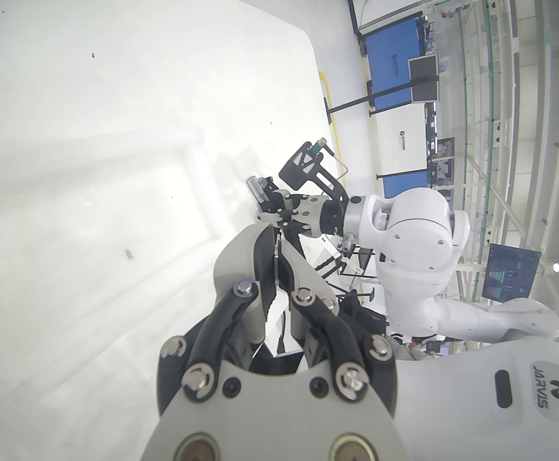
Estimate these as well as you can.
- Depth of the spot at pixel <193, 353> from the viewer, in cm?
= 6.7
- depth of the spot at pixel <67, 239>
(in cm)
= 16.8
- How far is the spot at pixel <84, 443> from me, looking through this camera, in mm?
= 178
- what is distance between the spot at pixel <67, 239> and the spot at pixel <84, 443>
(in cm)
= 20.4
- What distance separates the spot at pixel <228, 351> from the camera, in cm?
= 7.3
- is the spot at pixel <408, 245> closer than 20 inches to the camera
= Yep.
